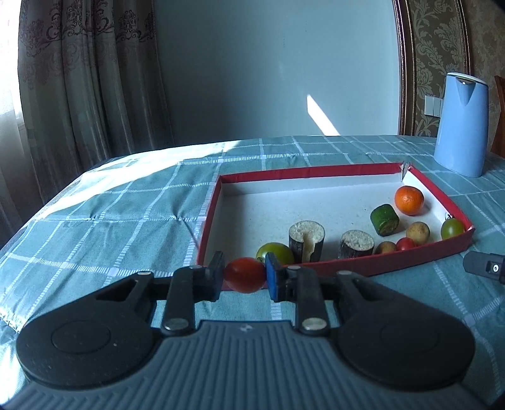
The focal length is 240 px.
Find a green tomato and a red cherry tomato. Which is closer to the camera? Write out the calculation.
Green tomato: pixel (284, 254), depth ≈ 19.8 cm
Red cherry tomato: pixel (244, 273), depth ≈ 13.0 cm
Comparison: 13.0 < 19.8
Answer: red cherry tomato
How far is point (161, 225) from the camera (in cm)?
29.7
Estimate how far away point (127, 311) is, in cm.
6.1
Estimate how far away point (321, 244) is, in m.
0.204
